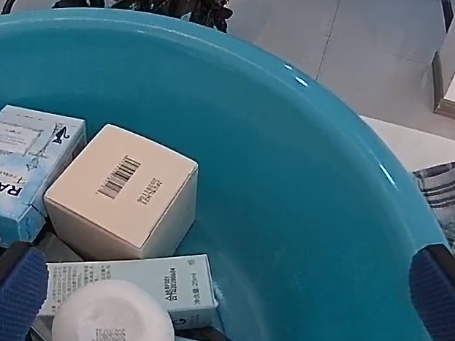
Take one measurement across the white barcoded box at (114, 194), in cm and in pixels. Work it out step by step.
True span ≈ 7.1 cm
Edges: (66, 169), (186, 232)
Span in the image = √((186 - 66)² + (232 - 169)²) = 136 px
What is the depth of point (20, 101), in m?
0.25
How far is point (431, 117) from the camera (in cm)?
147.4
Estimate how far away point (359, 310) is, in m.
0.17
